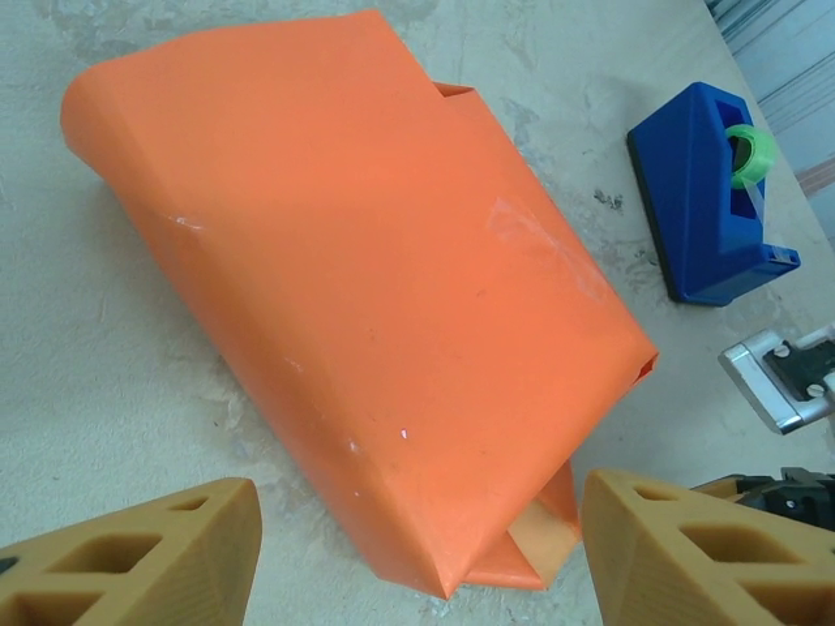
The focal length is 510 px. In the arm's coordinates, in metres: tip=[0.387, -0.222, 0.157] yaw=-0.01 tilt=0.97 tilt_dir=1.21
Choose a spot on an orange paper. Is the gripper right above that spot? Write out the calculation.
Orange paper: at (395, 290)
Where the gripper would land: (263, 518)
Error right in the image ≈ 0.022 m
Error up in the image ≈ 0.074 m
Image right, in the arm's axes = (cos(yaw), sin(yaw)) = (cos(-0.01), sin(-0.01)) = (1.000, -0.010)
Image up, in the arm's axes = (-sin(yaw), cos(yaw)) = (0.010, 1.000)
Move = error right × image right + error up × image up = 0.022 × (1.000, -0.010) + 0.074 × (0.010, 1.000) = (0.023, 0.074) m
Target = tip + move = (0.387, -0.222) + (0.023, 0.074) = (0.410, -0.148) m
Distance to move = √(0.023² + 0.074²) = 0.077 m
Lined up (within 0.02 m)? 0.077 ≥ 0.02, so no
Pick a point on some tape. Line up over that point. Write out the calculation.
Tape: at (754, 146)
Where the gripper would land: (263, 518)
Error right in the image ≈ 0.288 m
Error up in the image ≈ 0.242 m
Image right, in the arm's axes = (cos(yaw), sin(yaw)) = (cos(-0.01), sin(-0.01)) = (1.000, -0.010)
Image up, in the arm's axes = (-sin(yaw), cos(yaw)) = (0.010, 1.000)
Move = error right × image right + error up × image up = 0.288 × (1.000, -0.010) + 0.242 × (0.010, 1.000) = (0.290, 0.239) m
Target = tip + move = (0.387, -0.222) + (0.290, 0.239) = (0.677, 0.017) m
Distance to move = √(0.290² + 0.239²) = 0.376 m
Lined up already (within 0.02 m)? 0.376 ≥ 0.02, so no
